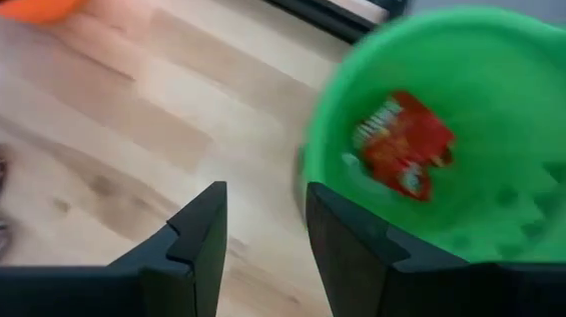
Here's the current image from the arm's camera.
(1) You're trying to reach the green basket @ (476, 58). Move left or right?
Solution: Pretty sure it's right.
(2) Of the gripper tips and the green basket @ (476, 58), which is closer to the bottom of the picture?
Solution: The gripper tips are nearer the bottom of the picture than the green basket @ (476, 58).
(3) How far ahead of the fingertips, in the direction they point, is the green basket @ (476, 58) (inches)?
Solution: 4.3 in in the pointing direction.
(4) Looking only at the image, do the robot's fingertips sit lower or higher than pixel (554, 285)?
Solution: In the image, the robot's fingertips appear higher than pixel (554, 285).
